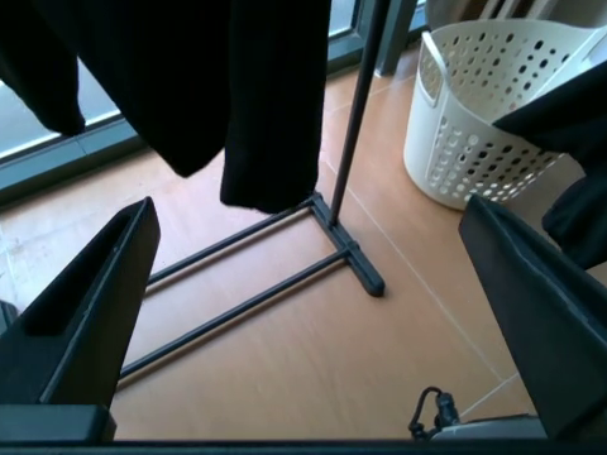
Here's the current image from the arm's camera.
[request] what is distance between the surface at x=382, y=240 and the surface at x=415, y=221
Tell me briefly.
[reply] Best guess: 10.7cm.
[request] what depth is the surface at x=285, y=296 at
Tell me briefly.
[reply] It's 96.7cm away.
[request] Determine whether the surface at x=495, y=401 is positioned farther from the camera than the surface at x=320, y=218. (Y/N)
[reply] N
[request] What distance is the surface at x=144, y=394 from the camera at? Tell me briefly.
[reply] 85.3cm, roughly.
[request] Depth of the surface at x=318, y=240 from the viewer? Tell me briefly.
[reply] I'd say 105.0cm.
